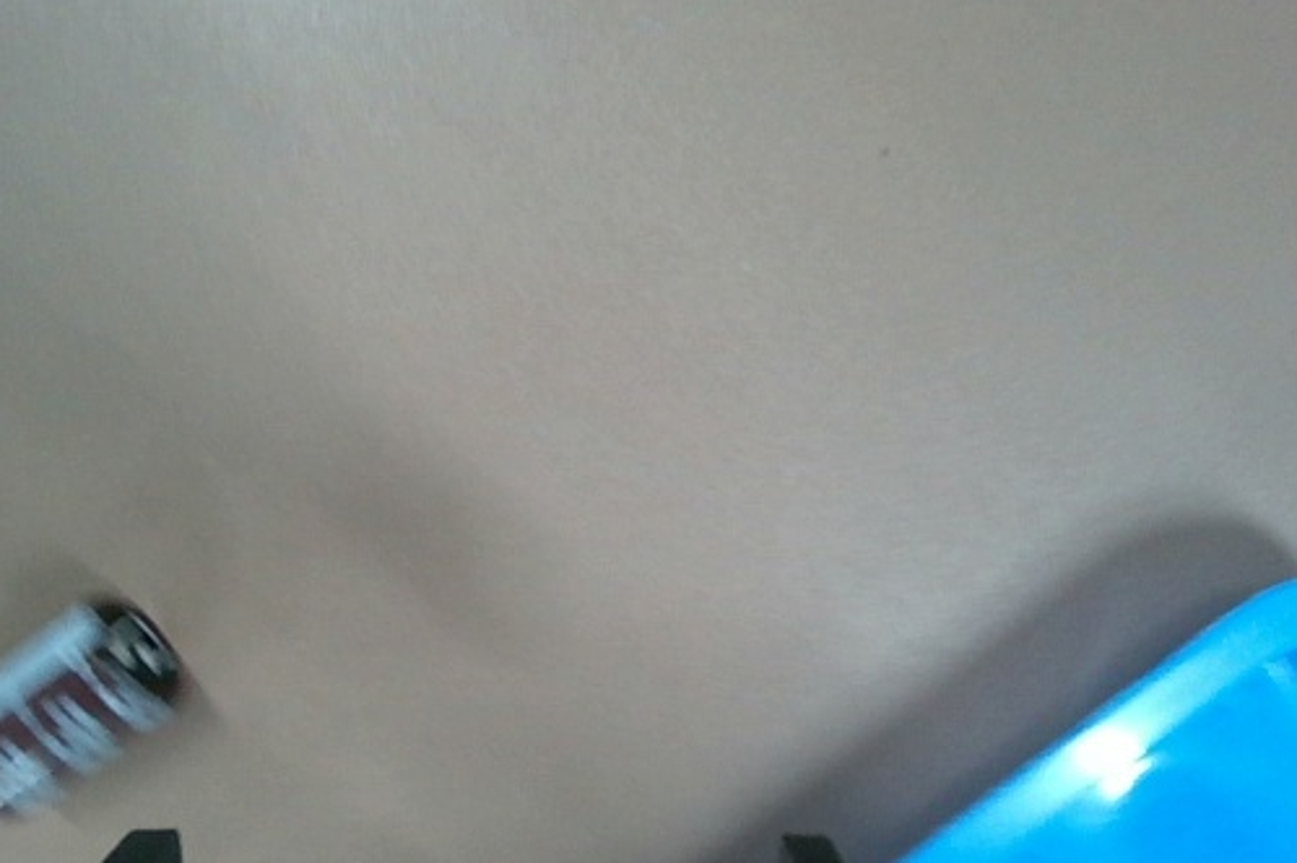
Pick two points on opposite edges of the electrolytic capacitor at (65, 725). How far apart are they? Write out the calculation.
Actual span ≈ 3.1 cm
Edge pixels: (13, 653), (97, 769)
Apparent span = √((97 - 13)² + (769 - 653)²) = 143 px
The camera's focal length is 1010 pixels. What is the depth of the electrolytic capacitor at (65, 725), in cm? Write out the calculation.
Depth = focal length · actual span / apparent span = 1010 · 3.1 / 143 = 21.9 cm
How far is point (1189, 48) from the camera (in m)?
0.22
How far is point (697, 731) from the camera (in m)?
0.24
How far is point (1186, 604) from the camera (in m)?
0.24
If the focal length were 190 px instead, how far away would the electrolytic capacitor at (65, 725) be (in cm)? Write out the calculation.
Depth = focal length · actual span / apparent span = 190 · 3.1 / 143 = 4.1 cm
